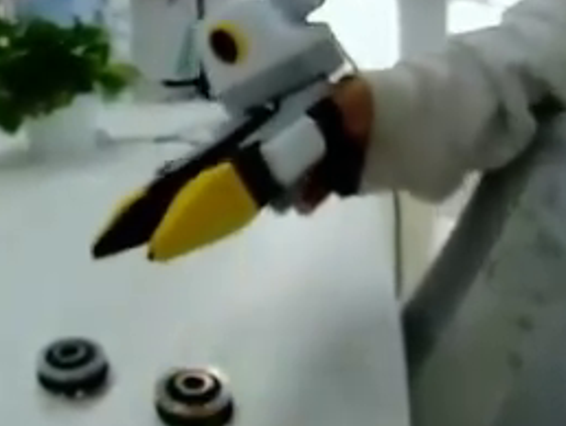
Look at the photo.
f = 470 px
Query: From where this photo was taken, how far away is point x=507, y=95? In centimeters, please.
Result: Estimated at 29.0 cm.
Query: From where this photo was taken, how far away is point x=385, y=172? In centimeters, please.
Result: Estimated at 30.1 cm.
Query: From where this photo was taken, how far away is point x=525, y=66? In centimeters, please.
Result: Estimated at 28.8 cm.
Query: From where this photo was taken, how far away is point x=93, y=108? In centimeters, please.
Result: Estimated at 87.9 cm.
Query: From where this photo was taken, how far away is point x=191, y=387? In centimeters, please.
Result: Estimated at 23.7 cm.
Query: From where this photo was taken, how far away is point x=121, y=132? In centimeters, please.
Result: Estimated at 110.8 cm.
